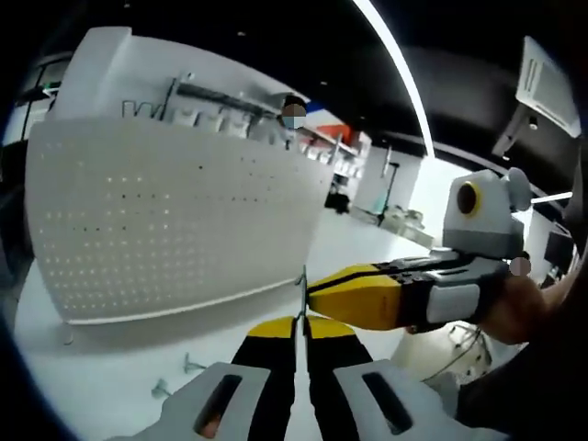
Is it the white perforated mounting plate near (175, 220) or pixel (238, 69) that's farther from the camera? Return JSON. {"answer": "pixel (238, 69)"}
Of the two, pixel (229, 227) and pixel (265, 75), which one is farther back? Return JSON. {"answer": "pixel (265, 75)"}
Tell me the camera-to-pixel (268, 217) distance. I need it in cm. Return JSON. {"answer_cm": 44}
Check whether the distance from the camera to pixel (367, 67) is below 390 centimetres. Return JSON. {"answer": true}
